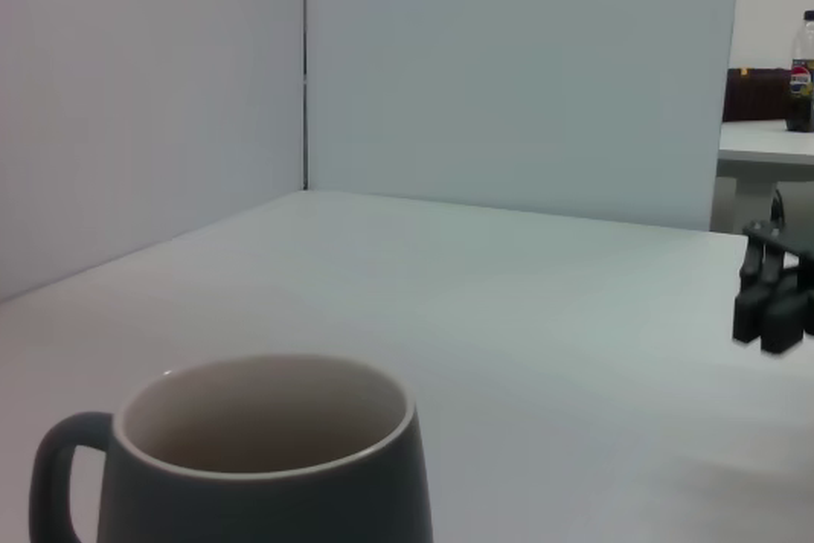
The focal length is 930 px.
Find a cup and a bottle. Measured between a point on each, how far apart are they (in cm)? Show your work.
Cup: at (310, 498), depth ≈ 22.0 cm
Bottle: at (808, 41), depth ≈ 183.0 cm
Offset across the image ≈ 83.6 cm
Depth offset = 183.0 - 22.0 = 161.0 cm
Straight-line distance = √(offset across the image² + depth offset²) = √(83.6² + 161.0²) = 181.4 cm
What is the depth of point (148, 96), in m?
0.674
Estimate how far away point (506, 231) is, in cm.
79.2
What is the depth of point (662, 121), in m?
0.797
